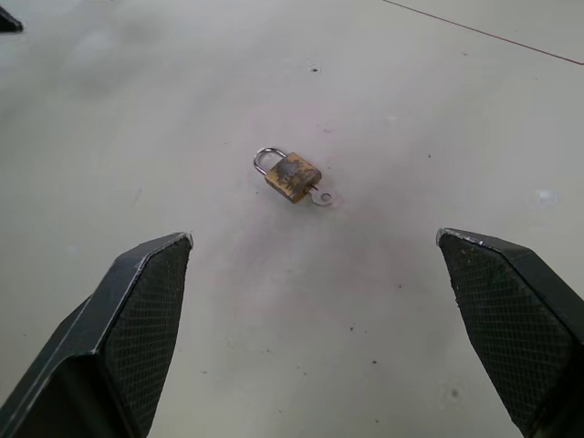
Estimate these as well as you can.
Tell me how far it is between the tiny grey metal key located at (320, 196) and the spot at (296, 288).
~2.1 inches
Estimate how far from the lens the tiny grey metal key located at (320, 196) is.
~7.7 inches
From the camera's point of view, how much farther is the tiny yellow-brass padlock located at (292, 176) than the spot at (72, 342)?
~5.7 inches
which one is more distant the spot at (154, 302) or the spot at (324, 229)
The spot at (324, 229)
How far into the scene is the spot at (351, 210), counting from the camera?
~7.4 inches
